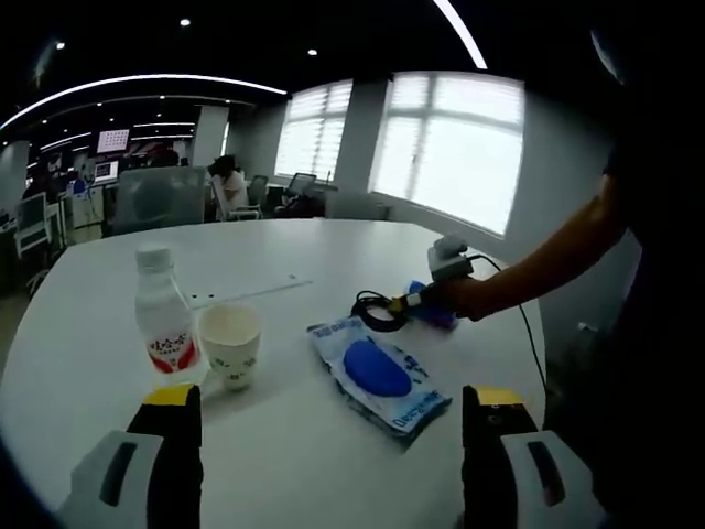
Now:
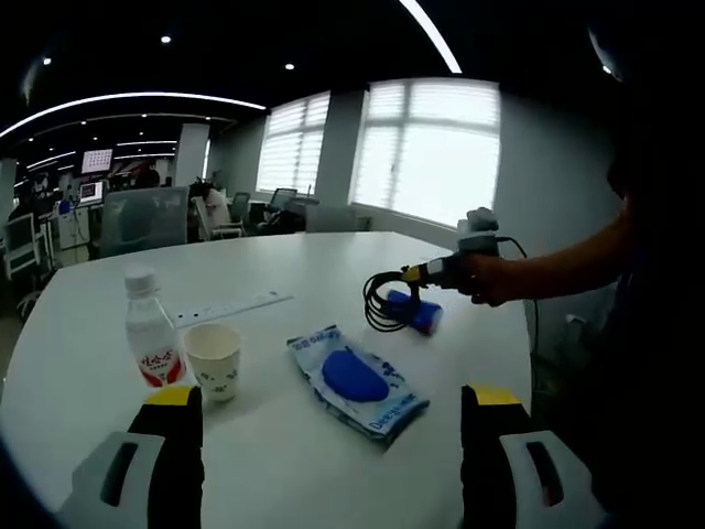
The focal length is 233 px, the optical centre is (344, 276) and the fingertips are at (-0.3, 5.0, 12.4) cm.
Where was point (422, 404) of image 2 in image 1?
[445, 402]
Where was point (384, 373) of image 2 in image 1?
[407, 367]
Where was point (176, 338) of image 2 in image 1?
[190, 320]
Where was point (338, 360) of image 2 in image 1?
[360, 351]
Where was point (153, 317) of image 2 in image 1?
[166, 296]
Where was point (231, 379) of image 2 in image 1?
[249, 366]
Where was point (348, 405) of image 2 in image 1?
[370, 399]
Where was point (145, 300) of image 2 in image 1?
[158, 277]
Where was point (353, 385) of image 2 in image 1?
[375, 378]
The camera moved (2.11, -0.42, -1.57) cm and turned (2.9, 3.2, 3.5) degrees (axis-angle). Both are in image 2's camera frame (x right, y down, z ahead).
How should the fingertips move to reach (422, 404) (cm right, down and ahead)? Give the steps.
Same point in image 1: (445, 402)
Lens distortion: too large to triangulate
Depth ~ 26.3 cm
Right of the camera ~ 10.3 cm
Down from the camera ~ 17.0 cm
Offset = (right, down, depth) - fingertips = (10.3, 17.0, 26.3) - (-0.3, 5.0, 12.4) = (10.6, 12.0, 13.9) cm
Between the fingers? no
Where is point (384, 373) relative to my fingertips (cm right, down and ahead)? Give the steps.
Same point in image 1: (407, 367)
Lens distortion: too large to triangulate
Depth ~ 31.7 cm
Right of the camera ~ 6.0 cm
Down from the camera ~ 14.1 cm
Offset = (right, down, depth) - fingertips = (6.0, 14.1, 31.7) - (-0.3, 5.0, 12.4) = (6.3, 9.1, 19.3) cm
Between the fingers? no
